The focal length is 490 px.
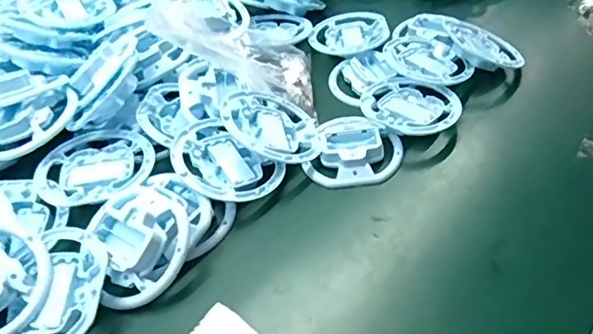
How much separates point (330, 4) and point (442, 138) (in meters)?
0.334

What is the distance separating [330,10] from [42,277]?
538 mm

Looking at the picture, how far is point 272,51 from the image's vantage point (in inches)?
23.72

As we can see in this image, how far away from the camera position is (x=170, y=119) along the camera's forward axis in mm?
560

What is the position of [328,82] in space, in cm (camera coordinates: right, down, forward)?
(4.1, -10.3, 61.6)

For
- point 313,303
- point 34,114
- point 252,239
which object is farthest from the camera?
point 34,114

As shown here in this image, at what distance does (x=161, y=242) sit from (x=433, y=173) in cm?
26.3

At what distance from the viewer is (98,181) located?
0.504 m

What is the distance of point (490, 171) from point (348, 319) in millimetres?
217

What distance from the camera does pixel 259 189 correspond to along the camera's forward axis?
1.563 ft

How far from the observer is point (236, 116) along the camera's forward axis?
513mm

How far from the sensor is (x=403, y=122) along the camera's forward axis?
523 mm

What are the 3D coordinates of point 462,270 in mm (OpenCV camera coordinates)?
(142, 88, 405)

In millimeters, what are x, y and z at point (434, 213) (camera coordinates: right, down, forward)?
(128, 43, 445)

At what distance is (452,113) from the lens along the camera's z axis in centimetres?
51.9

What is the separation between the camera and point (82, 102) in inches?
21.41

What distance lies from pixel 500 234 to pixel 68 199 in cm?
40.0

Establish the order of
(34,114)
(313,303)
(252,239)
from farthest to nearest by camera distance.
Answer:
(34,114) → (252,239) → (313,303)

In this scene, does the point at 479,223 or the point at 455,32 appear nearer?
the point at 479,223

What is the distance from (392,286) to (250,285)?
0.398ft

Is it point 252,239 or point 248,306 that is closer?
point 248,306

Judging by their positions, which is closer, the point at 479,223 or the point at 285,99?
the point at 479,223

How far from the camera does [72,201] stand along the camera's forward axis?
0.486 meters
